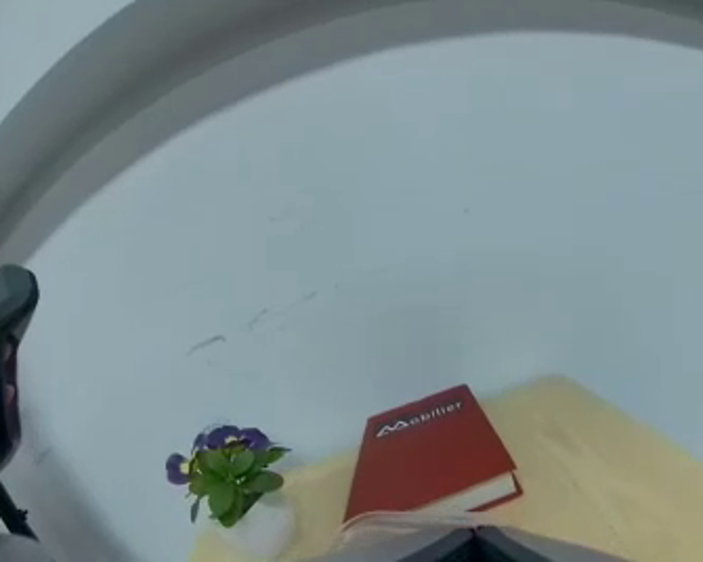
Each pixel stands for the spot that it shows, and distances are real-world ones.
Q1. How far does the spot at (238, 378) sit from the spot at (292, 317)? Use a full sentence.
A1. The estimated distance from the spot at (238, 378) to the spot at (292, 317) is 13.3 cm.

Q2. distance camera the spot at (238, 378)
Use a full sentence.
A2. The distance from the camera to the spot at (238, 378) is 50.3 cm.

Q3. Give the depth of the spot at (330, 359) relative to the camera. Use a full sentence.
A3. The spot at (330, 359) lies at roughly 47.9 cm from the camera.

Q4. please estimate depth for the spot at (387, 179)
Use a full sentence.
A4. The distance between the camera and the spot at (387, 179) comes out to 47.7 cm.

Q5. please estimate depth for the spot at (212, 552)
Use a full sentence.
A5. The distance from the camera to the spot at (212, 552) is 36.7 cm.

